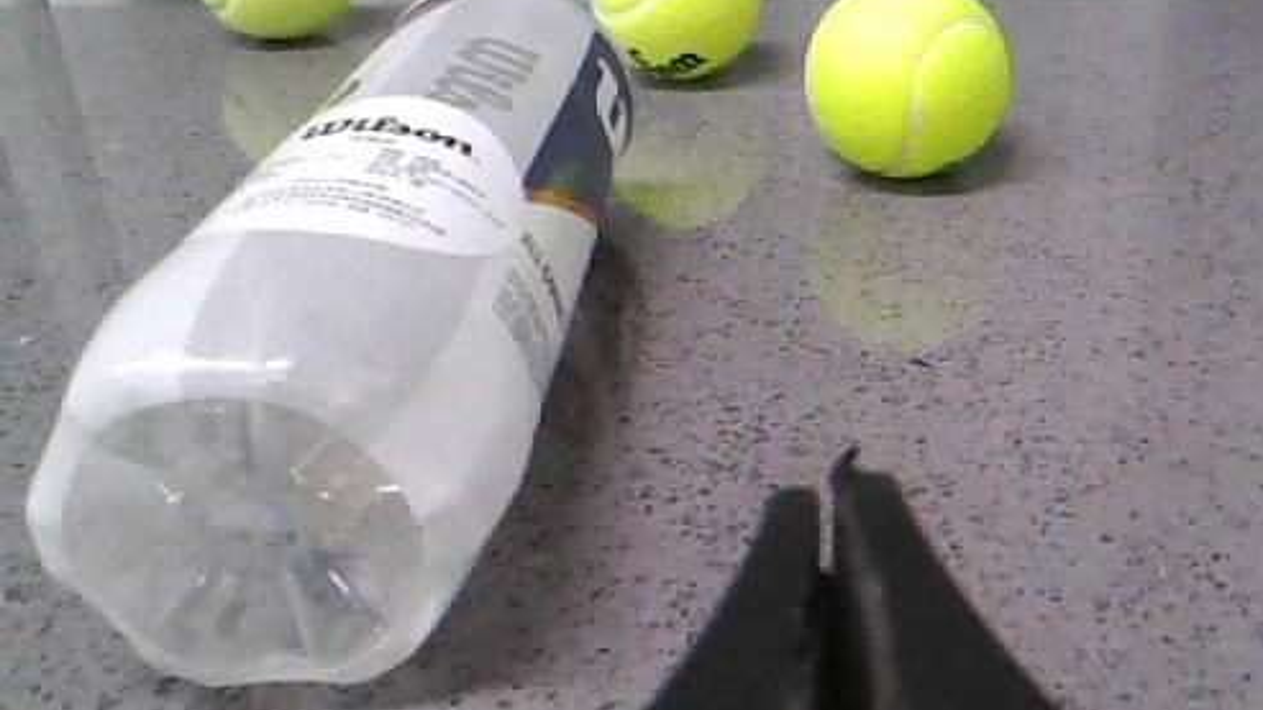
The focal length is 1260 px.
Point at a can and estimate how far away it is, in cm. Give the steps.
Pixel: (362, 321)
Edges: (191, 235), (533, 430)
Apparent size = sqrt((533 - 191)^2 + (430 - 235)^2) = 394 px
Physical size: about 6.9 cm
Distance = focal length * physical size / apparent size = 1260 * 6.9 / 394 = 22.1 cm
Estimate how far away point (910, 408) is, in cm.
29.6
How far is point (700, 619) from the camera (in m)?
0.23
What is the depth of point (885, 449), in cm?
28.1
